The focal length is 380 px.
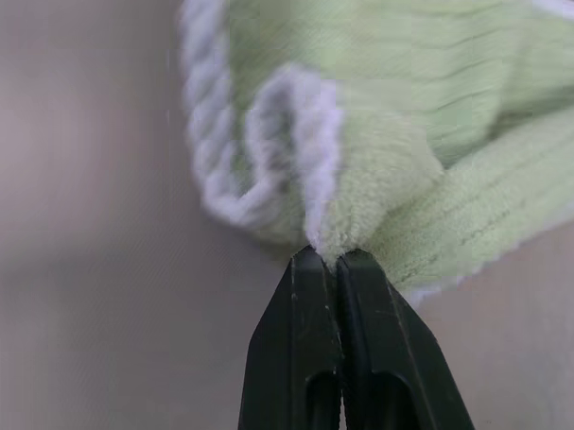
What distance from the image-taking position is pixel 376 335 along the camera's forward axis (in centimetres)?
6.2

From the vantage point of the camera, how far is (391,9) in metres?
0.104

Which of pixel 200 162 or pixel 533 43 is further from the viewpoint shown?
pixel 533 43

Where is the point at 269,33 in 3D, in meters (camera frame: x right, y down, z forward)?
(-0.004, -0.041, 0.084)

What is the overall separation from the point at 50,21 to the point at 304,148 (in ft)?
0.208

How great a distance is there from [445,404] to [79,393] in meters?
0.082

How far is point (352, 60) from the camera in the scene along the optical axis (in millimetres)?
97

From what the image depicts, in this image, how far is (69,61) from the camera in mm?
84

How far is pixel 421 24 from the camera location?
11.0 cm

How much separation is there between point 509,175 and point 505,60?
0.044 m

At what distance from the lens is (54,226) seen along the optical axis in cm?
8.5

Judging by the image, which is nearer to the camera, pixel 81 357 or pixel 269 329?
pixel 269 329

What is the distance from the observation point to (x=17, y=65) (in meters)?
0.081

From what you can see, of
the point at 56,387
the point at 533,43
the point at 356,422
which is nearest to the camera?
the point at 356,422

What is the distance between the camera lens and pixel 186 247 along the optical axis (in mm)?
94

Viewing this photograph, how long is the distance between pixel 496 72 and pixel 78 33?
125 millimetres

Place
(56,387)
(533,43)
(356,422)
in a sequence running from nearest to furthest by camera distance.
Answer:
(356,422)
(56,387)
(533,43)

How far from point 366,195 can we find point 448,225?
3.2 cm

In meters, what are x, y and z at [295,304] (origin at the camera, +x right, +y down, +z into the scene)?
(0.002, 0.016, 0.067)

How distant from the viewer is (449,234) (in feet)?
0.323

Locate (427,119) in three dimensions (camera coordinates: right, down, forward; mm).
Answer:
(43, -29, 114)

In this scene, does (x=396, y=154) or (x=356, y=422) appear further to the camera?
(x=396, y=154)

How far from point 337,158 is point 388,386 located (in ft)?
0.146
